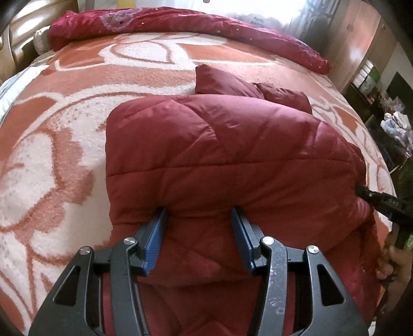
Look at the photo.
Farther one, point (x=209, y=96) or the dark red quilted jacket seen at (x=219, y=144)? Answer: point (x=209, y=96)
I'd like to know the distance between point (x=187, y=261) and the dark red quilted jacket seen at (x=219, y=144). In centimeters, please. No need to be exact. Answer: Somewhere around 9 centimeters.
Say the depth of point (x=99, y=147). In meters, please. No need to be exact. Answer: 0.20 meters from the camera.
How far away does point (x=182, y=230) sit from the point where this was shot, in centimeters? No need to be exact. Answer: Estimated at 12 centimeters.
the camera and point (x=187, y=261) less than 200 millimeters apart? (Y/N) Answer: Y
